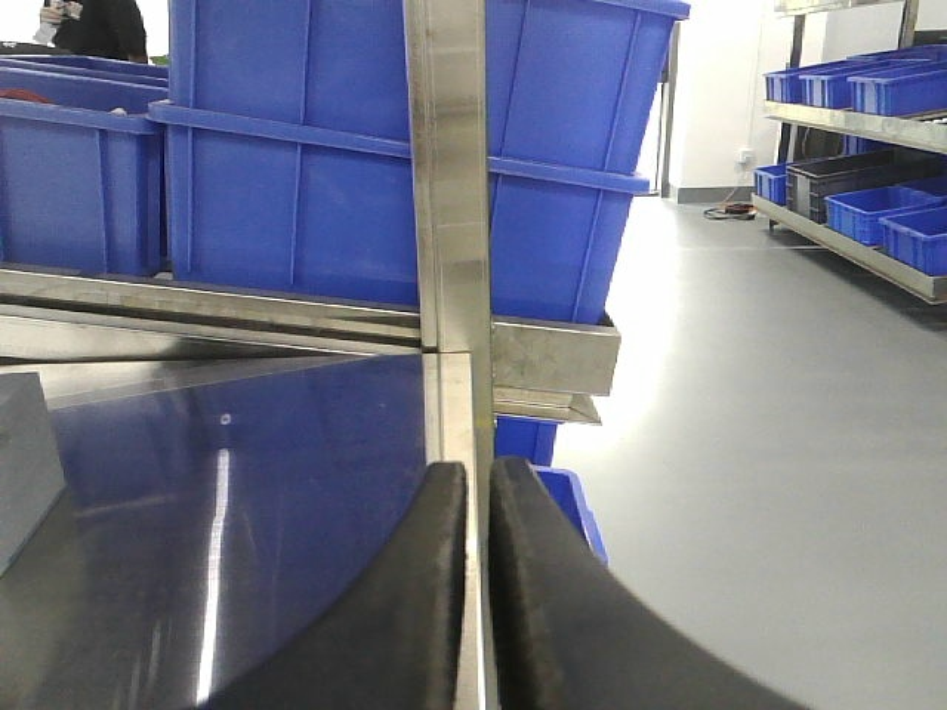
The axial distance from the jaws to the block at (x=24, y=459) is 26 cm.
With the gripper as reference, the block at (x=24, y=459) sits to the left.
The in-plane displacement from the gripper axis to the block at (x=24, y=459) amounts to 25 cm to the left and 14 cm down.
